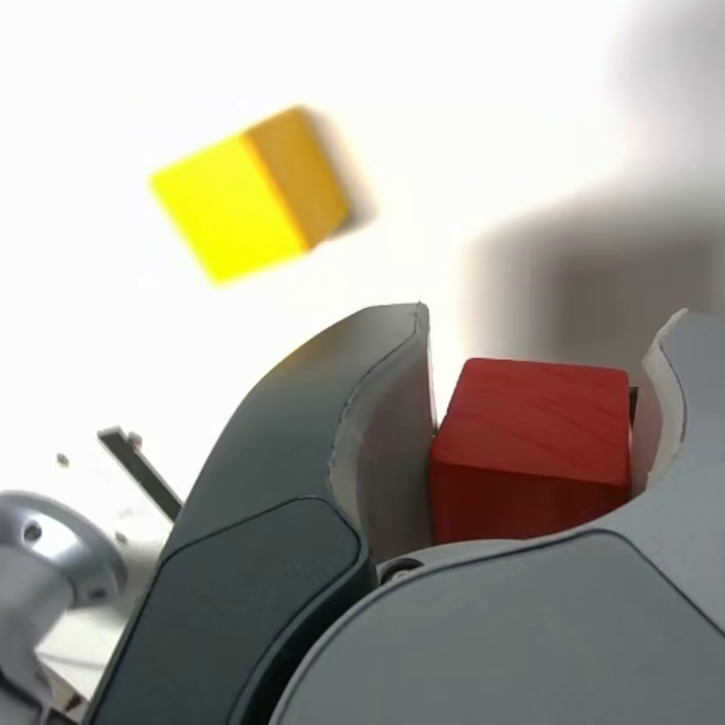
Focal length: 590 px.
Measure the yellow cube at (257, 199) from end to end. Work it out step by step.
True span ~ 5.3 cm
Edge pixels: (184, 234), (329, 165)
Span in pixels = sqrt((329 - 184)**2 + (234 - 165)**2) = 161 px
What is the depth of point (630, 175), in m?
0.184
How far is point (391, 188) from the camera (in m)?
0.205
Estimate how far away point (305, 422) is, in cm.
8.6
